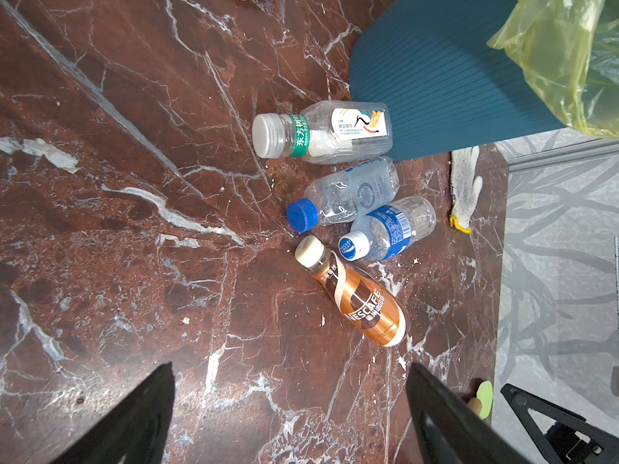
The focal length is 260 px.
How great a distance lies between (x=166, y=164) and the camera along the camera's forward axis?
0.725ft

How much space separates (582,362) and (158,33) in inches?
37.01

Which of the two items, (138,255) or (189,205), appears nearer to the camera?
(138,255)

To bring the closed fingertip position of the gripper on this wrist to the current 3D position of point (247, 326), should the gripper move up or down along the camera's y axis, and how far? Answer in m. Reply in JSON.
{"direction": "down", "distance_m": 0.040}

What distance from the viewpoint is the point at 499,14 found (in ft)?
0.774

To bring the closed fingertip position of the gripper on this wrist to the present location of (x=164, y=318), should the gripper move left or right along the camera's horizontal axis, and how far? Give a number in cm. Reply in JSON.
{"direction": "left", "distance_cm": 11.7}

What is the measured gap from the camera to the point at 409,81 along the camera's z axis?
1.025 ft

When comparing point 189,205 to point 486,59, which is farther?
point 486,59

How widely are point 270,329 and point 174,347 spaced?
97 mm

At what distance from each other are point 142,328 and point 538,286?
88.5 centimetres

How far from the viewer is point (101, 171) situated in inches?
7.53

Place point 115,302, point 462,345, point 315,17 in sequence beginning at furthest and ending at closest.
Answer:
point 462,345 > point 315,17 > point 115,302

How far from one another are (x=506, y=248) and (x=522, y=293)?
122 millimetres

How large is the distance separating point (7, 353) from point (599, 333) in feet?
3.133

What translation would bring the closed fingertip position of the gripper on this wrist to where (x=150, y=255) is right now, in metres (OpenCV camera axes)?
(-0.127, -0.032, 0.117)

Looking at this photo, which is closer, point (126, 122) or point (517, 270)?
point (126, 122)

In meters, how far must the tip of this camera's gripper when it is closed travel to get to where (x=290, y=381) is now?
0.228

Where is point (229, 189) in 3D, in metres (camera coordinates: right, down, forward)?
(-0.082, -0.040, 0.258)

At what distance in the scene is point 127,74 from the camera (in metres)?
0.205

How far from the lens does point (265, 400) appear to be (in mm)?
274

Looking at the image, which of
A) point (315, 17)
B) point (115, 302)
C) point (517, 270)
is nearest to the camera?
point (115, 302)

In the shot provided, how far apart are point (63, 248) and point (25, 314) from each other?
1.79 inches

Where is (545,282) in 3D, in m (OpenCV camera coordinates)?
(0.594, 0.119, 0.710)

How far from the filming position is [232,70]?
0.265 meters

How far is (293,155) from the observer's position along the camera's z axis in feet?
0.906

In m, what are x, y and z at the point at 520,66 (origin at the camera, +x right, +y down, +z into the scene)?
(0.168, -0.124, 0.222)

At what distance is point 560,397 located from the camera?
62.7 centimetres
